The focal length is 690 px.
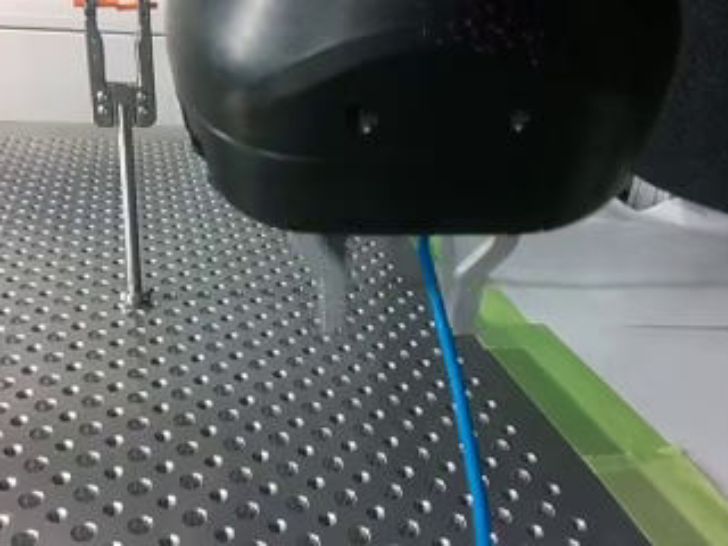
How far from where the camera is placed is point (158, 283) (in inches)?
16.94

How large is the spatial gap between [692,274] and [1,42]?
3.387ft

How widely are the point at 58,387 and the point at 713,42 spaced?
2.128 ft

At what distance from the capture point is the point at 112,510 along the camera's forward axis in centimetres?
26.3

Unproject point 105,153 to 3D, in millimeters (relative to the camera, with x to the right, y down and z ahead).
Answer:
(-244, -113, 651)

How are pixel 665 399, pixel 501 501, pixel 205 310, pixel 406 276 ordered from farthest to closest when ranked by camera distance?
pixel 406 276 → pixel 205 310 → pixel 665 399 → pixel 501 501

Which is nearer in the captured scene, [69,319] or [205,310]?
[69,319]

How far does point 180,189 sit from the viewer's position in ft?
1.922

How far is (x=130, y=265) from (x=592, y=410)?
0.869 feet

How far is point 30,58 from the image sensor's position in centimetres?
108.8

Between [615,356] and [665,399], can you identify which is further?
[615,356]

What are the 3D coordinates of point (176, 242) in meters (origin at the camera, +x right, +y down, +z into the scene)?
(-0.133, -0.022, 0.488)

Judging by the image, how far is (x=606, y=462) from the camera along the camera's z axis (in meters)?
0.318

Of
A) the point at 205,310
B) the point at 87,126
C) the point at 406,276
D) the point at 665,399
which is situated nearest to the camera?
the point at 665,399

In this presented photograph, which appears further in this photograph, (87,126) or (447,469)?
(87,126)

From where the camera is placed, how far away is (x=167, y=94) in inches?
43.60

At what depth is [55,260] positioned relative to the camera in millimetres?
444

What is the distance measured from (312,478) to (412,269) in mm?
226

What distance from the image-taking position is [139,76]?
1.162ft

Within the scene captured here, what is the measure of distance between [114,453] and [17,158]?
0.422 metres

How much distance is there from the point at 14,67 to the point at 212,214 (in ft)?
2.456

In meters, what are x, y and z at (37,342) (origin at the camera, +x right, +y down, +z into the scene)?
(-0.171, 0.036, 0.357)

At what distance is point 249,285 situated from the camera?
1.454 ft
